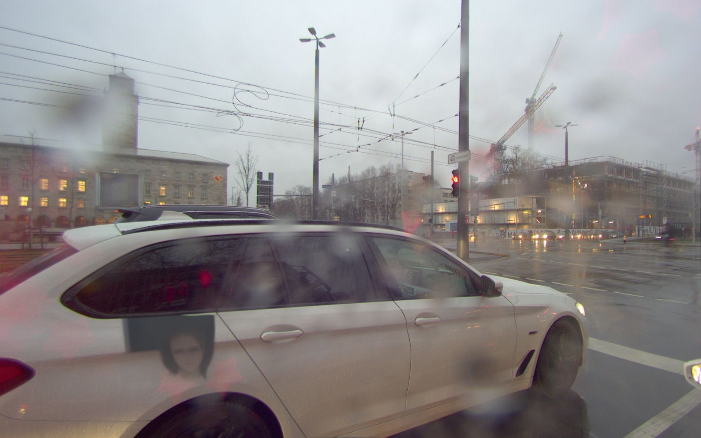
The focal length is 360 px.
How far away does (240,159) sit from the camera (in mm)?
21825

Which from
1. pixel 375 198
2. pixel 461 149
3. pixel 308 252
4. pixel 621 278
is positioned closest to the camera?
pixel 308 252

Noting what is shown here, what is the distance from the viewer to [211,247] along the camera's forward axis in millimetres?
2013

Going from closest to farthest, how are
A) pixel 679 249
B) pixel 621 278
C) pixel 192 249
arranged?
pixel 192 249
pixel 621 278
pixel 679 249

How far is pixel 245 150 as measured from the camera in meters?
22.1

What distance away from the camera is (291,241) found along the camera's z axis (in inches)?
86.4

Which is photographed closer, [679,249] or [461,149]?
[461,149]

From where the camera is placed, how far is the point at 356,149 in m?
23.2

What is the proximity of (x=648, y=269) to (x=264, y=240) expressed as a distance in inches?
535

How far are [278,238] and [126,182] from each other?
53.9 metres

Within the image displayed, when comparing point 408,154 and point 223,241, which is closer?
point 223,241

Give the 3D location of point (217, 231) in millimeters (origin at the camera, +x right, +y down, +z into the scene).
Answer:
(-729, 51, 1935)

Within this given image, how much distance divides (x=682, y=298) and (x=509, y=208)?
242ft

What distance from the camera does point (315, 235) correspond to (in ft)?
7.42

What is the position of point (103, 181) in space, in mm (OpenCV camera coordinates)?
(-31866, -4858, 45954)

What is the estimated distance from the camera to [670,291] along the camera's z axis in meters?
7.77

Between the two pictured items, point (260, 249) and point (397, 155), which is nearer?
point (260, 249)

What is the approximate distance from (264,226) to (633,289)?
29.9 feet

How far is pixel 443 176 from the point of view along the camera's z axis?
15200mm

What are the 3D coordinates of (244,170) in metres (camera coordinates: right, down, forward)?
(-6.60, -2.96, 21.74)

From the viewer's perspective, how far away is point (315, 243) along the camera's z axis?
2.28m

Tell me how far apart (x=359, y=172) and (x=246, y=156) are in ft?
23.5

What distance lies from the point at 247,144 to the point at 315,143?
520cm
